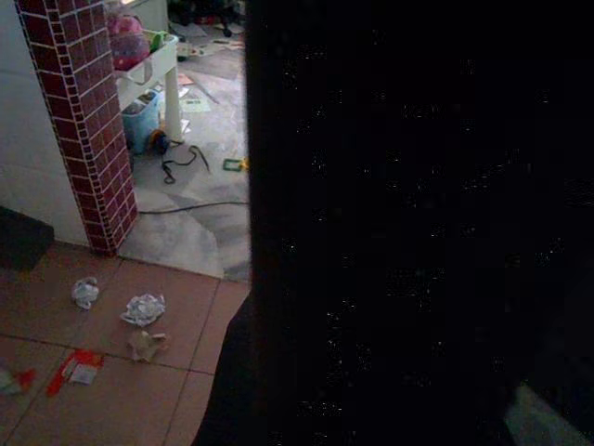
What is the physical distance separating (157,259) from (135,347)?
0.905ft

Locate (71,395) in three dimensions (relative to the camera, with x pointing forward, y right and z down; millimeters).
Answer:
(818, -476, 378)

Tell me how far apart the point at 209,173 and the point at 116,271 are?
530 millimetres

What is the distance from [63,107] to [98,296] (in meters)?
0.48

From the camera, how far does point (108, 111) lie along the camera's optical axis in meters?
0.91

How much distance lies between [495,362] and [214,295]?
40.73 inches

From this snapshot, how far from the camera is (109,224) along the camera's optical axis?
3.364 ft

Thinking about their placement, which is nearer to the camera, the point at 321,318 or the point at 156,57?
the point at 321,318

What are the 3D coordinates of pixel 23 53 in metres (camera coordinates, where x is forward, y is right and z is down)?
(0.730, -0.514, -0.316)

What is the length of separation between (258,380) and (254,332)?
0.42 inches

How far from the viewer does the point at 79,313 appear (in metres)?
0.95

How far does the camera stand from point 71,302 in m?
0.97

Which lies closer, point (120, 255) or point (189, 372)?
point (189, 372)

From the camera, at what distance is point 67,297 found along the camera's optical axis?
3.205 feet

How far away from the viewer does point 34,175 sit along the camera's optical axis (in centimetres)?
94.3

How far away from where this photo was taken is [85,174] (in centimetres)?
89.7

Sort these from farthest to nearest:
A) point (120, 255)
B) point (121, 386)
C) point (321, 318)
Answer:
point (120, 255)
point (121, 386)
point (321, 318)

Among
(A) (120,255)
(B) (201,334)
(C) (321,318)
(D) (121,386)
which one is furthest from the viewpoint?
(A) (120,255)

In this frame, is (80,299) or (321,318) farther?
(80,299)

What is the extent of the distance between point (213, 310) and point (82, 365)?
0.32m

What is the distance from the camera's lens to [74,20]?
72.8cm

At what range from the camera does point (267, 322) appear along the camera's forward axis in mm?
57

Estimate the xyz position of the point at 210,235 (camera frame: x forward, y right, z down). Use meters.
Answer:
(1.209, -0.266, 0.052)
